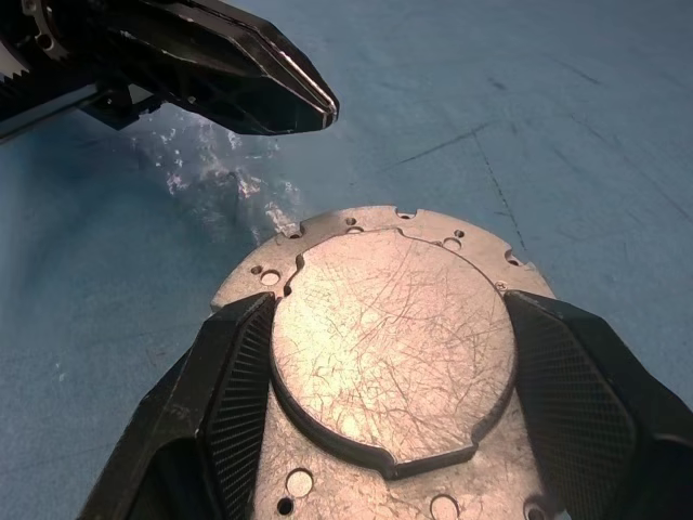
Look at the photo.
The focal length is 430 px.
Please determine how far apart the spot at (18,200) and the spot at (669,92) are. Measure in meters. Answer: It comes to 0.353 meters.
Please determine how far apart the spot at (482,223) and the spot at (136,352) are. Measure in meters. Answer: It comes to 0.137 meters.
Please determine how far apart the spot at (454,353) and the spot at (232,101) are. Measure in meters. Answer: It comes to 0.091 meters.
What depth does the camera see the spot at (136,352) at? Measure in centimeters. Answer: 13.4 centimeters.
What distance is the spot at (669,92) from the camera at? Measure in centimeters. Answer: It's 26.0 centimeters away.
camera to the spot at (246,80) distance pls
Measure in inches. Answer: Close to 4.5 inches.
